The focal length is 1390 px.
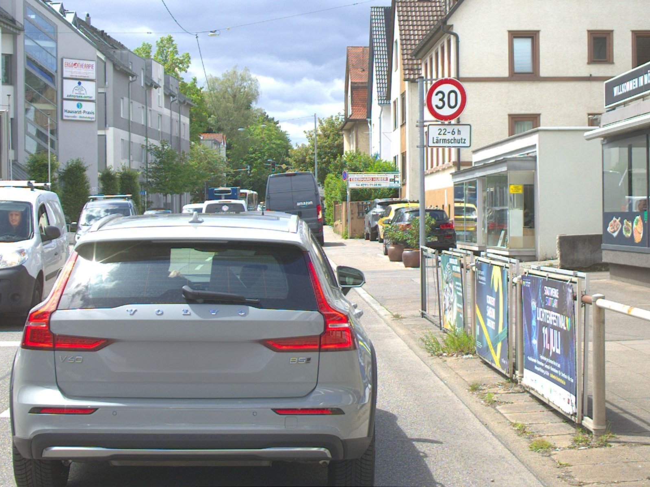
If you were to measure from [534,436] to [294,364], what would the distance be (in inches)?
127

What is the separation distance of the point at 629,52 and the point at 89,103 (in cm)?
3316

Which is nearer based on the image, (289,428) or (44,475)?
(289,428)

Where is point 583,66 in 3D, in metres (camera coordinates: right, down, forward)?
(8.86, -6.05, 48.00)

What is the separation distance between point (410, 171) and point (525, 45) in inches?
667

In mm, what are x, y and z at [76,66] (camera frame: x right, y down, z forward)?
(-12841, -9104, 71661)

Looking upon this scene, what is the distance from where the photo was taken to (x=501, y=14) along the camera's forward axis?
47.9m

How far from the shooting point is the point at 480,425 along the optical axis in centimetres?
986

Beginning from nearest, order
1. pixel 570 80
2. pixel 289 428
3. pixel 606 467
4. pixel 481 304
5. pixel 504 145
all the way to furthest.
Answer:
pixel 289 428, pixel 606 467, pixel 481 304, pixel 504 145, pixel 570 80

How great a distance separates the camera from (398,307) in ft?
68.8

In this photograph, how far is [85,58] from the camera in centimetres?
7208

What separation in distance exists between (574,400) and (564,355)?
15.4 inches

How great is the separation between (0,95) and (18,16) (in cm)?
692

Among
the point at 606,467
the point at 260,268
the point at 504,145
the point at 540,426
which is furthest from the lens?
the point at 504,145

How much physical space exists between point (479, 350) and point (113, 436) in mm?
7967

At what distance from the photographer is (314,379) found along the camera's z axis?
6283 millimetres

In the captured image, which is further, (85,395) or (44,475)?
(44,475)

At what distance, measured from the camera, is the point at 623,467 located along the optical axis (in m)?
7.96

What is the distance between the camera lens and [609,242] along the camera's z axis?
29.9m

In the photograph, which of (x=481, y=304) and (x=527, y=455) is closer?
(x=527, y=455)

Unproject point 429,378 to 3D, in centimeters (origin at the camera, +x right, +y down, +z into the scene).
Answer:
(95, 122, 1267)

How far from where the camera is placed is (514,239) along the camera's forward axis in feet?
118

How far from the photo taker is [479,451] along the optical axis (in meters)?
8.90
